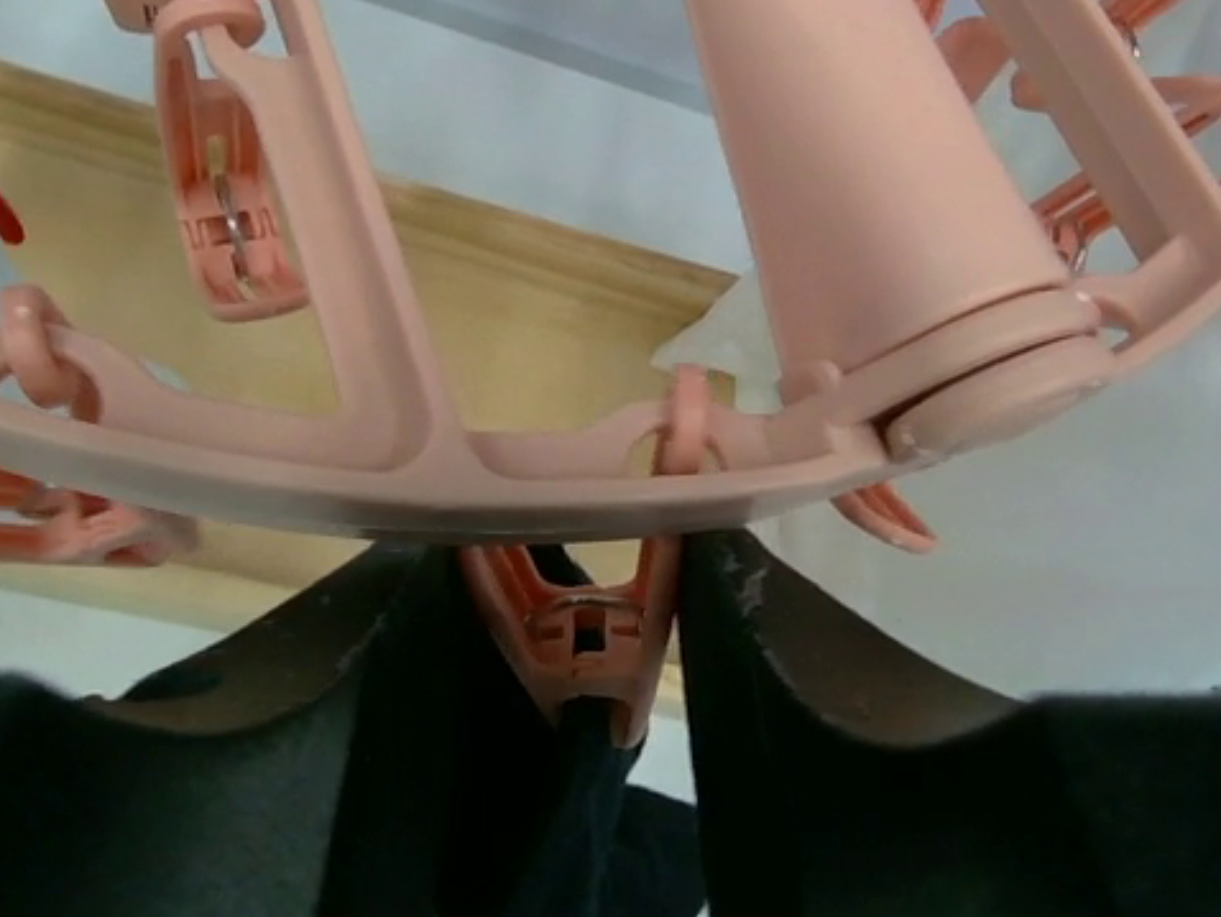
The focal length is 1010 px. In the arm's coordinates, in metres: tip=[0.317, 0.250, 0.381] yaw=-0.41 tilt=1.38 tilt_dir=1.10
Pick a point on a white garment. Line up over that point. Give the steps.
White garment: at (1199, 532)
Spot straight below the gripper: (353, 755)
Offset right in the image ≈ 0.208 m
Offset up in the image ≈ 0.036 m
Image right, in the arm's axes = (cos(yaw), sin(yaw)) = (cos(-0.41), sin(-0.41)) = (0.917, -0.399)
Image up, in the arm's axes = (-sin(yaw), cos(yaw)) = (0.399, 0.917)
Move = offset right × image right + offset up × image up = 0.208 × (0.917, -0.399) + 0.036 × (0.399, 0.917) = (0.205, -0.050) m
Target = tip + move = (0.317, 0.250) + (0.205, -0.050) = (0.522, 0.200) m
Length of the move = √(0.205² + (-0.050)²) = 0.211 m
Lined up already (within 0.02 m)? 0.211 ≥ 0.02, so no
